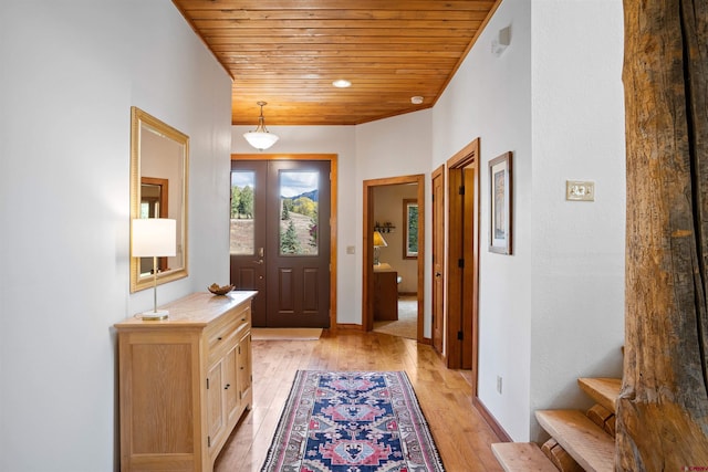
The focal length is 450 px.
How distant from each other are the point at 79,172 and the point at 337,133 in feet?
15.0

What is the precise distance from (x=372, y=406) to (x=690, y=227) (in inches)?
101

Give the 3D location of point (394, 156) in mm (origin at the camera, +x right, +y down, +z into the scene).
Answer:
(509, -1004, 5703)

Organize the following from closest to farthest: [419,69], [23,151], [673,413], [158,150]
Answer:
[673,413]
[23,151]
[158,150]
[419,69]

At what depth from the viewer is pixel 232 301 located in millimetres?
2885

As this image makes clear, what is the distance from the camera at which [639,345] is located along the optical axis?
1.39m

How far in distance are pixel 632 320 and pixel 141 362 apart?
6.77ft

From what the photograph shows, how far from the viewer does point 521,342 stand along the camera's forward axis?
98.8 inches

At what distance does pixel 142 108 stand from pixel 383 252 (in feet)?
24.2

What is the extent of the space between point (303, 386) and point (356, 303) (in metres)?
2.43

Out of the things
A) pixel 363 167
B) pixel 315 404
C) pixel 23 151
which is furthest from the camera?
pixel 363 167

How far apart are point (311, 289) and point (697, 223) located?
5.16m

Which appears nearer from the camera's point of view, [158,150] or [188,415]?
[188,415]

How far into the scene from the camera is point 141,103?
7.98 ft

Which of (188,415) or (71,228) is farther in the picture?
(188,415)

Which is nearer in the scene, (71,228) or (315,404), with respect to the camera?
(71,228)

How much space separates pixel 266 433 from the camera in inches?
113

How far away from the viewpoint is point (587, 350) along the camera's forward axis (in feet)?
7.86

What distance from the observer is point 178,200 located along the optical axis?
9.62 feet

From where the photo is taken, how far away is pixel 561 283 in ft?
7.79

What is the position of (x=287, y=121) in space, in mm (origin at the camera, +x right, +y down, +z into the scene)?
(-886, -1523, 5992)

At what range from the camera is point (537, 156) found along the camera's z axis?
7.75 ft

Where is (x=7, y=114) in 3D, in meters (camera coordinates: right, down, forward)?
(-1.14, -0.40, 1.48)
